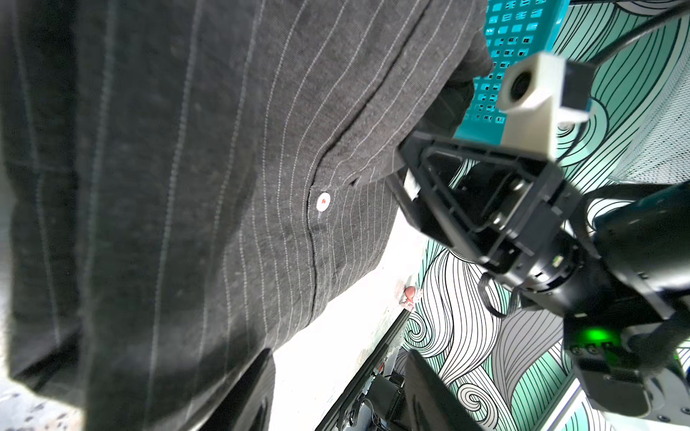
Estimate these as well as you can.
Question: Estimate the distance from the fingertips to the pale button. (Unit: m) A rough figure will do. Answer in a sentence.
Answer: The pale button sits 0.07 meters from the gripper's fingertips.

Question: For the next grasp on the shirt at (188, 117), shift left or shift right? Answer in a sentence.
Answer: To line up with the shirt, the gripper must shift left.

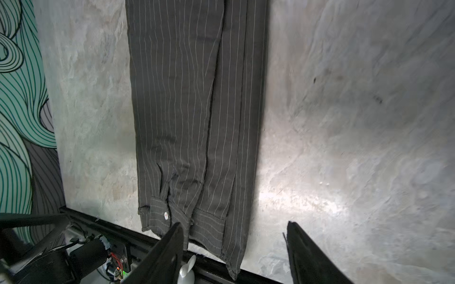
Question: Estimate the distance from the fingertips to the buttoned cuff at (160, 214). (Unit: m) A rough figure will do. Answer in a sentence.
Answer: The buttoned cuff at (160, 214) sits 0.25 meters from the gripper's fingertips.

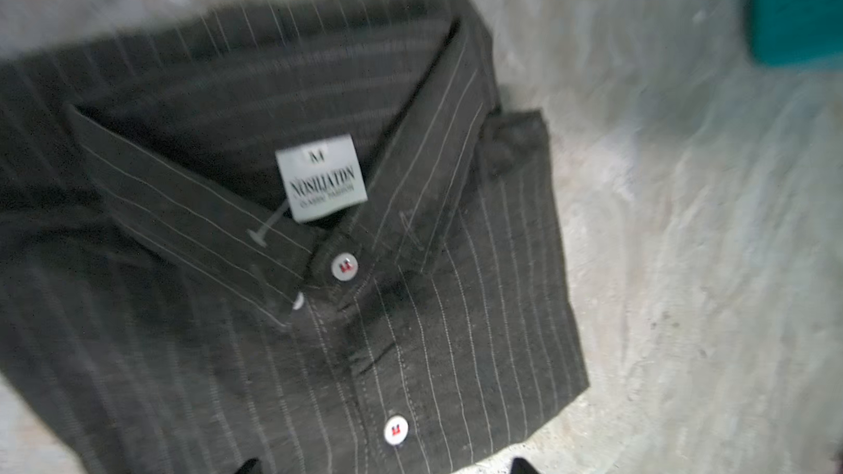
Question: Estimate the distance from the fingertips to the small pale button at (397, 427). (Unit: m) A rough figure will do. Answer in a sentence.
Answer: The small pale button at (397, 427) sits 0.07 meters from the gripper's fingertips.

